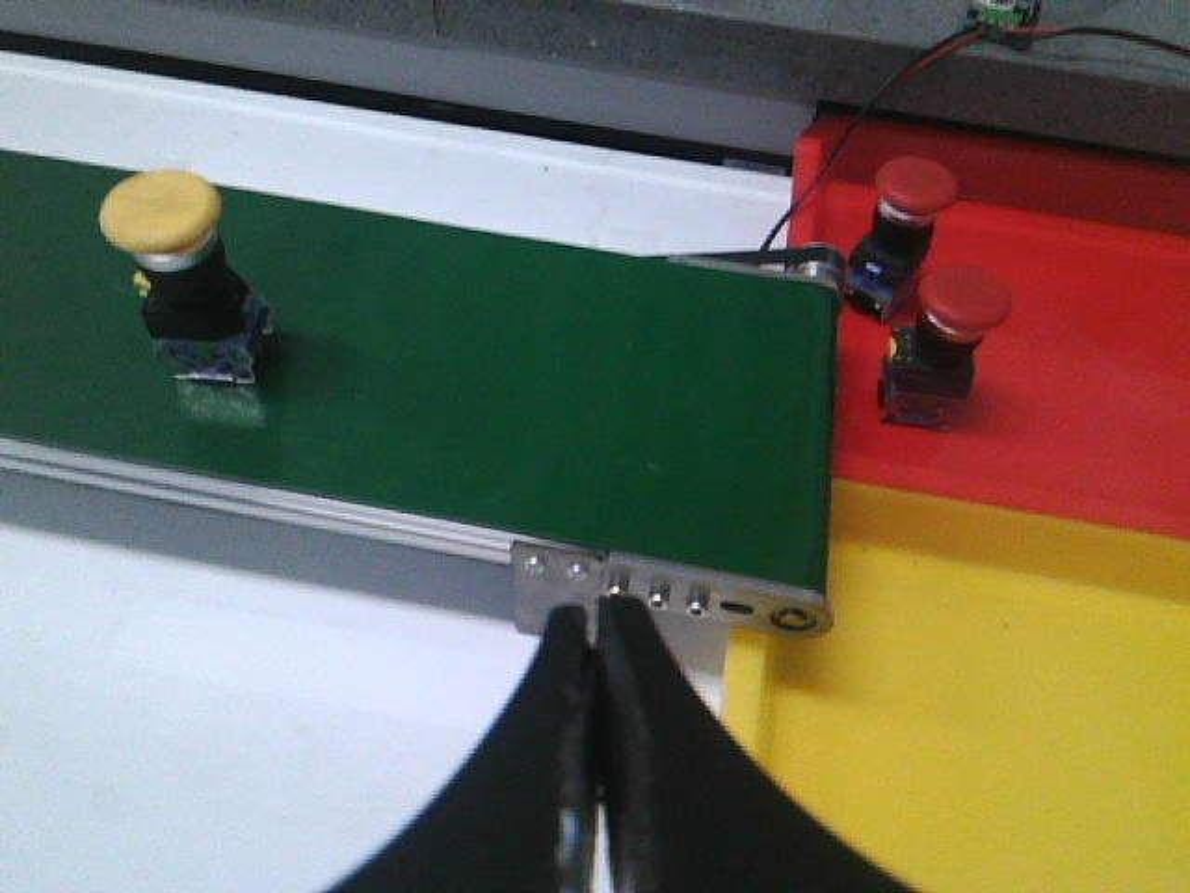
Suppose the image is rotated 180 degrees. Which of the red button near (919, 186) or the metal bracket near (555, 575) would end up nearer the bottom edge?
the red button
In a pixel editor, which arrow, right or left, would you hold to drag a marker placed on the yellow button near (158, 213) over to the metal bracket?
right
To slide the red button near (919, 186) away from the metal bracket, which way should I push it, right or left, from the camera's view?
right
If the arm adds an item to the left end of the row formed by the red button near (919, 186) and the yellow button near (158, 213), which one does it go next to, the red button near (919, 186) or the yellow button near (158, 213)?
the yellow button
